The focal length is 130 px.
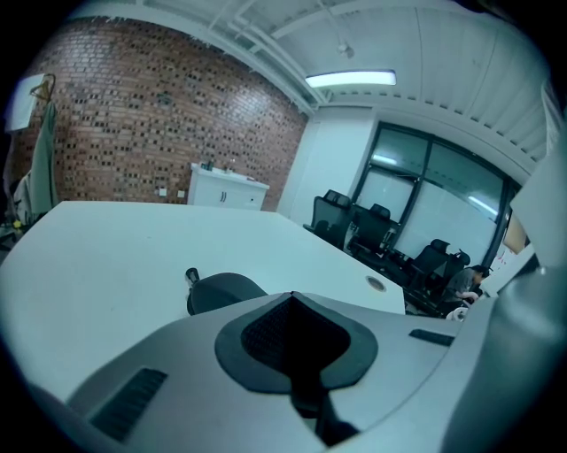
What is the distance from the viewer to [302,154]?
2463 millimetres

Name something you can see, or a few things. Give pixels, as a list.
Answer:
- case (221, 289)

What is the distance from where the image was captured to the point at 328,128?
2.095m

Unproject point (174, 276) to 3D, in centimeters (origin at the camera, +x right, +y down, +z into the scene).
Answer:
(-16.3, 7.1, 15.1)

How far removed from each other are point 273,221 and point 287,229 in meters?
0.066

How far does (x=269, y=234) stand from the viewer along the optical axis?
38.7 centimetres

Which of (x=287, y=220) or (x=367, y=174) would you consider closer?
(x=287, y=220)

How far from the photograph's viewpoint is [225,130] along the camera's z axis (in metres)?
1.488

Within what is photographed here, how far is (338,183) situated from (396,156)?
1.108m

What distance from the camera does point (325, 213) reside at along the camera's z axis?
1478mm

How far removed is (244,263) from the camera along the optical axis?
23.8 cm

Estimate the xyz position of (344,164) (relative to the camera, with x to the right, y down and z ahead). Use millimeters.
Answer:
(892, -1018, 1979)

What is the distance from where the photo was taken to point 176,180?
4.453 ft

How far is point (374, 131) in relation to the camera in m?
1.739

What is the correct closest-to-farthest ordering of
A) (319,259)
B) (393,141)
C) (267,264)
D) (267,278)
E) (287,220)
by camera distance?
(267,278) → (267,264) → (319,259) → (287,220) → (393,141)

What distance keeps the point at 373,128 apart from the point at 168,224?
2.697 m

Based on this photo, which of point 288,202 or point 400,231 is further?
point 288,202

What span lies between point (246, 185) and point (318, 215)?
98.0 cm
